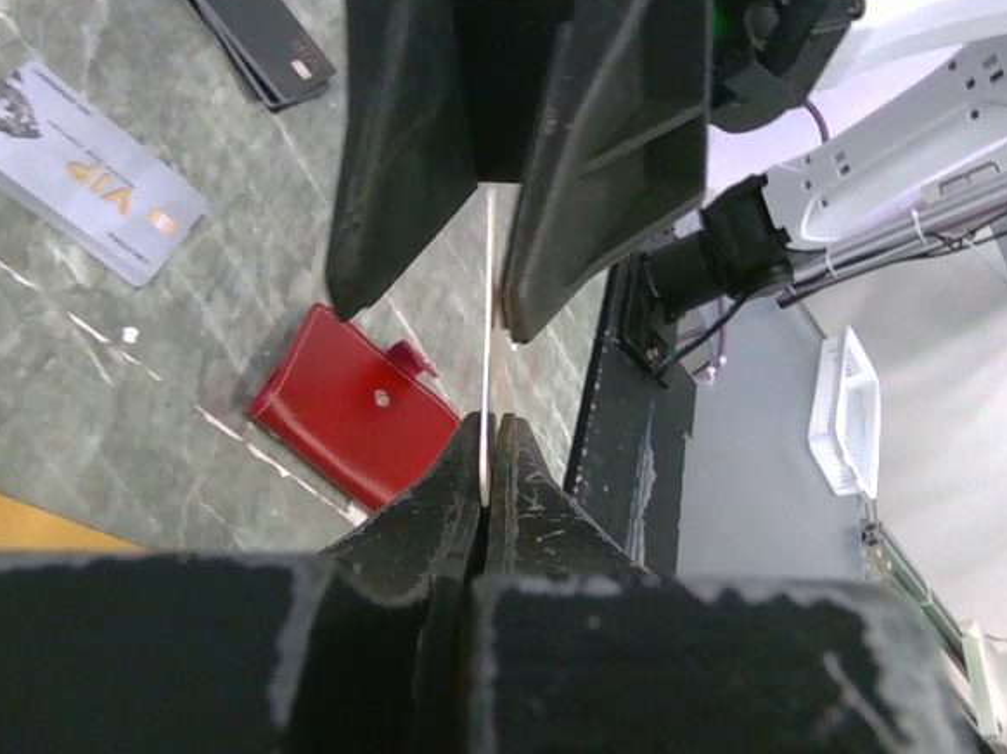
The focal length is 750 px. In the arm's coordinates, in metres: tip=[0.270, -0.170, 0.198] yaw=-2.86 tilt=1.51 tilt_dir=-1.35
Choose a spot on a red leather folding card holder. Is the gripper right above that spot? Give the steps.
Red leather folding card holder: at (346, 407)
Spot straight below the gripper: (115, 602)
Error right in the picture: about 0.068 m
Error up in the picture: about 0.100 m
Picture right, in the arm's axes = (cos(yaw), sin(yaw)) = (cos(-2.86), sin(-2.86)) = (-0.961, -0.278)
Picture up, in the arm's axes = (-sin(yaw), cos(yaw)) = (0.278, -0.961)
Move = error right * picture right + error up * picture up = 0.068 * (-0.961, -0.278) + 0.100 * (0.278, -0.961) = (-0.038, -0.115) m
New position = tip + move = (0.270, -0.170) + (-0.038, -0.115) = (0.232, -0.285) m
Distance to move = sqrt((-0.038)^2 + (-0.115)^2) = 0.121 m
Lined up (within 0.02 m)? 0.121 >= 0.02, so no
